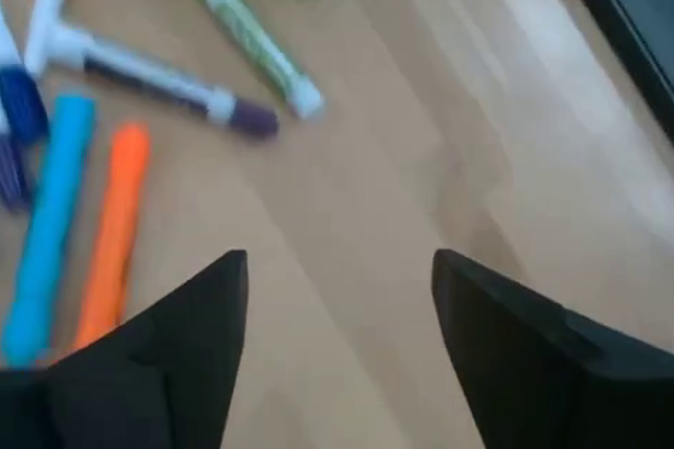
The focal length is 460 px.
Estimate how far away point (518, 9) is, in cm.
39.4
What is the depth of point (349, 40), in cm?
31.5
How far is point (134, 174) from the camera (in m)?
0.227
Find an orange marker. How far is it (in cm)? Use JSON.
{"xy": [110, 246], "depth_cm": 21.4}
